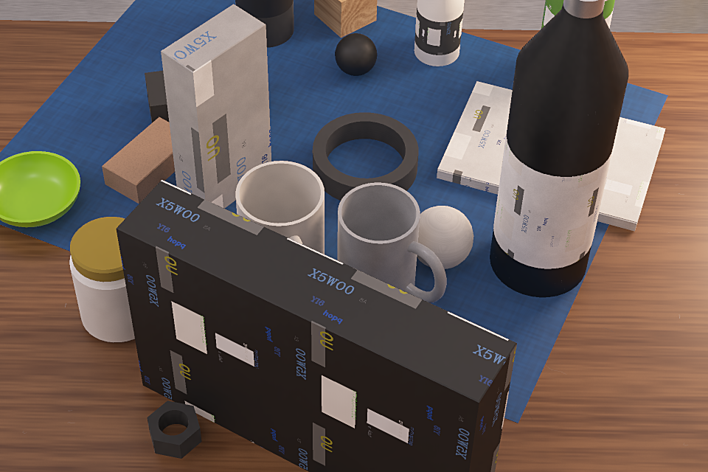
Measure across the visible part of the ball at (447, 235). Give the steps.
Real size ≈ 5.5 cm
Endpoints: (424, 211), (467, 255)
Size in pixels = sqrt((467 - 424)^2 + (255 - 211)^2) = 62 px
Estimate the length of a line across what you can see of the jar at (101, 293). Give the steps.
Real size ≈ 10.7 cm
Endpoints: (95, 219), (105, 340)
Size in pixels = sqrt((105 - 95)^2 + (340 - 219)^2) = 121 px
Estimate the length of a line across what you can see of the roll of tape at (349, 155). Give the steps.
Real size ≈ 10.1 cm
Endpoints: (313, 161), (417, 146)
Size in pixels = sqrt((417 - 313)^2 + (161 - 146)^2) = 105 px
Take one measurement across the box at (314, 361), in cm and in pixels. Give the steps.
Real size ≈ 31.0 cm
Endpoints: (124, 274), (498, 446)
Size in pixels = sqrt((498 - 124)^2 + (446 - 274)^2) = 412 px
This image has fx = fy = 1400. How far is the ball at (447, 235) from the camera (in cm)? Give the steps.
Distance = focal length * real size / size in pixels = 1400 * 5.5 / 62 = 124.2 cm
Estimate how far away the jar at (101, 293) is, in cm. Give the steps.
Distance = focal length * real size / size in pixels = 1400 * 10.7 / 121 = 123.8 cm
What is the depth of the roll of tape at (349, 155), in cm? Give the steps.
Distance = focal length * real size / size in pixels = 1400 * 10.1 / 105 = 134.7 cm
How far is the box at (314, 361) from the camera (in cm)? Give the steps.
Distance = focal length * real size / size in pixels = 1400 * 31.0 / 412 = 105.3 cm
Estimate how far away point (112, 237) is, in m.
1.149
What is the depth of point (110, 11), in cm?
250.6
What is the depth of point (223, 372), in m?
1.080
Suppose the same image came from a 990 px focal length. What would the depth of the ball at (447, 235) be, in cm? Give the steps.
Distance = focal length * real size / size in pixels = 990 * 5.5 / 62 = 87.8 cm
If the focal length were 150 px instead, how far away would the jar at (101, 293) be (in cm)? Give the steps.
Distance = focal length * real size / size in pixels = 150 * 10.7 / 121 = 13.3 cm
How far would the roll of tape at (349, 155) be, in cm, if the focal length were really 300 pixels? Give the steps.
Distance = focal length * real size / size in pixels = 300 * 10.1 / 105 = 28.9 cm
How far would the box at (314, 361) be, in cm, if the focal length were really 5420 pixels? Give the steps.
Distance = focal length * real size / size in pixels = 5420 * 31.0 / 412 = 407.8 cm
